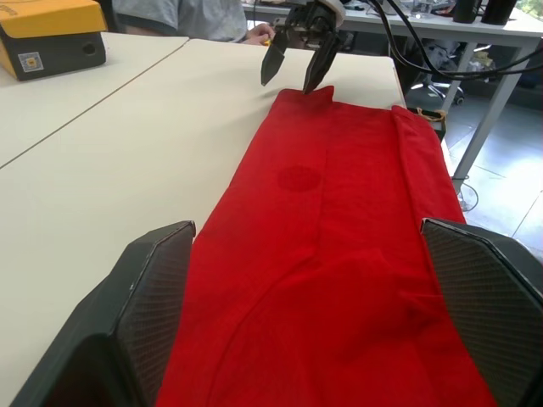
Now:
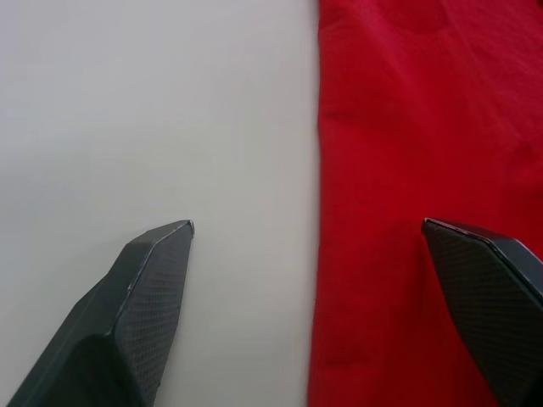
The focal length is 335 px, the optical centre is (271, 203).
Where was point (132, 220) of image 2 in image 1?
[70, 285]
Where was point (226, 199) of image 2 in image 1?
hidden
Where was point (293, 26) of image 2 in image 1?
[183, 184]
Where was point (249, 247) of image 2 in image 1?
hidden
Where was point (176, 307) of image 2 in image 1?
on the gripper
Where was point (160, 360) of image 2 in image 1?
on the gripper
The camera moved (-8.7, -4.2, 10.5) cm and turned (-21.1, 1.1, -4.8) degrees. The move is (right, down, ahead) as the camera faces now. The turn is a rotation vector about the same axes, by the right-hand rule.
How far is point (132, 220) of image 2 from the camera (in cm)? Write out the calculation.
Match in image 1: (70, 285)
Lens distortion: small
Corrected for the turn = (70, 285) rotated by (21.1, -1.1, 4.8) degrees = (63, 143)
Shift in y = 143 - 220 = -77 px
Pixels from centre = 143 - 203 = -60 px
Depth = (focal length * move down - pixels from centre * move ahead) / shift = (335 * (-4.2) - (-60) * 10.5) / (-77) = (-1407 - (-630)) / (-77) = -777 / (-77) = 10.1 cm
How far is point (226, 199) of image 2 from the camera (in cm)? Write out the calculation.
Match in image 1: hidden, so can't triangulate
Depth by eye: about 10.7 cm
